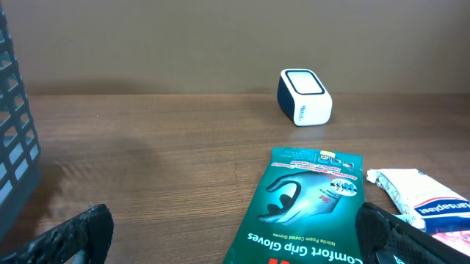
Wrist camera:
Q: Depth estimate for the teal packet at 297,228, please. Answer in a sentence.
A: Relative to the camera, the teal packet at 297,228 sits at a depth of 266 millimetres.
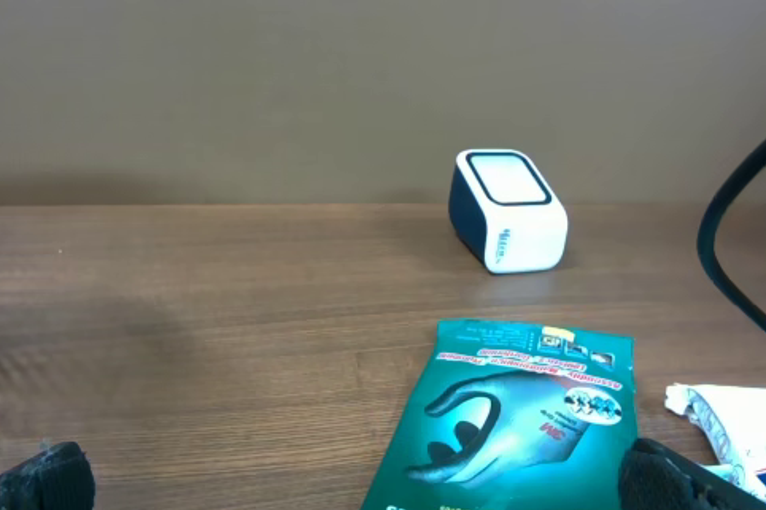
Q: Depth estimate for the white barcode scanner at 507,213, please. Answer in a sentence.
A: Relative to the camera, the white barcode scanner at 507,213 sits at a depth of 486 millimetres.
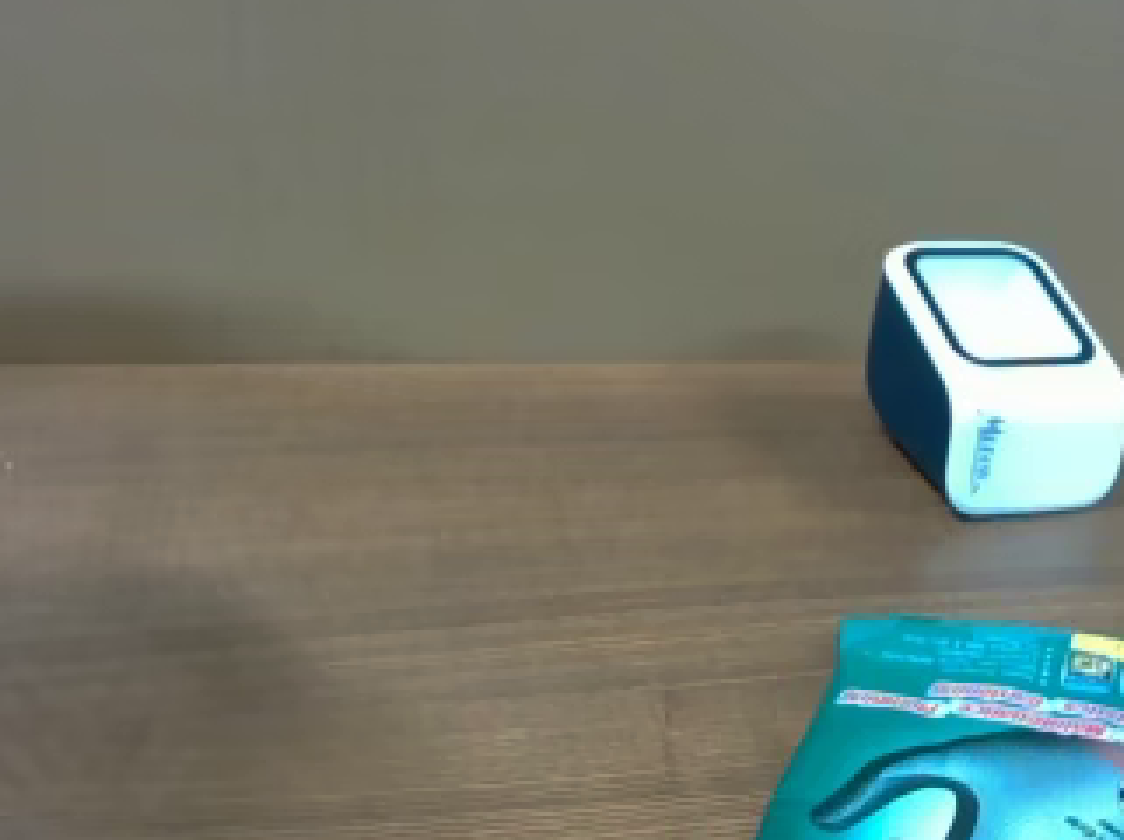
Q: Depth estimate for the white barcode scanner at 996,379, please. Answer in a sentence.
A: Relative to the camera, the white barcode scanner at 996,379 sits at a depth of 479 millimetres.
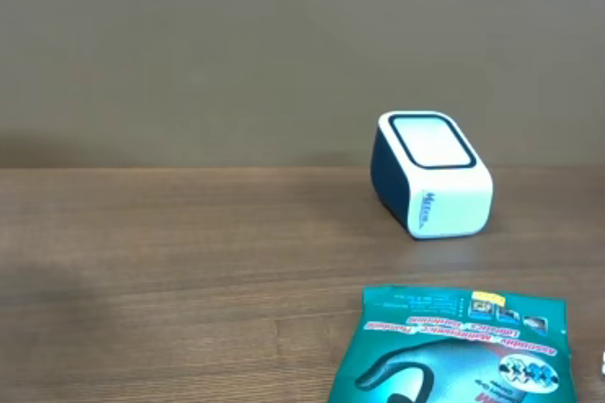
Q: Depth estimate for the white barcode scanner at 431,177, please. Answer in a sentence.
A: Relative to the camera, the white barcode scanner at 431,177 sits at a depth of 486 millimetres.
